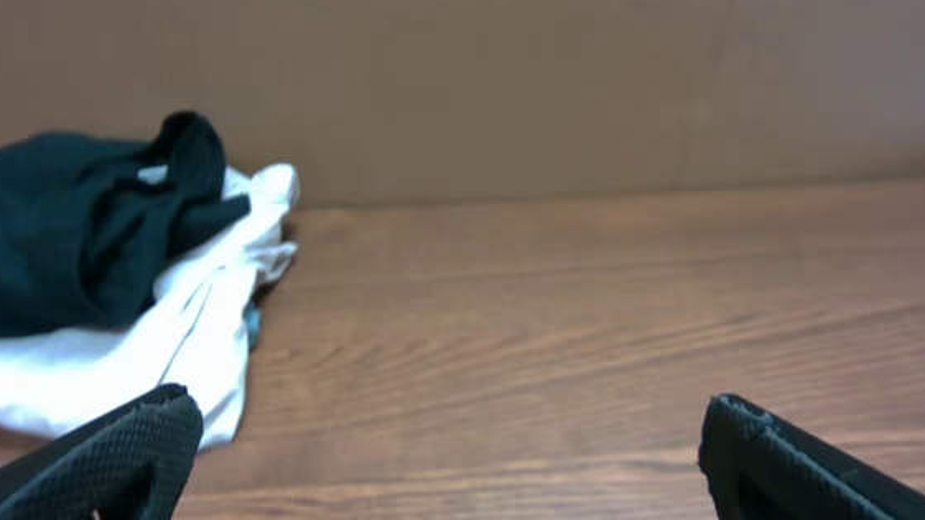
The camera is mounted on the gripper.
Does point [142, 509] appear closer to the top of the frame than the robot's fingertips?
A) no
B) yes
A) no
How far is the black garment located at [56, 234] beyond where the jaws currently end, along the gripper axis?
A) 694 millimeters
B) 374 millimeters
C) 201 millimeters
C) 201 millimeters
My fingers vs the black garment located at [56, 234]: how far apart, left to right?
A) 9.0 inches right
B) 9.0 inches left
B) 9.0 inches left
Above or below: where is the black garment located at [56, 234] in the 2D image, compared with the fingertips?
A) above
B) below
A) above
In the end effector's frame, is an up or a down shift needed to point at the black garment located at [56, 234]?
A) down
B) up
A) down
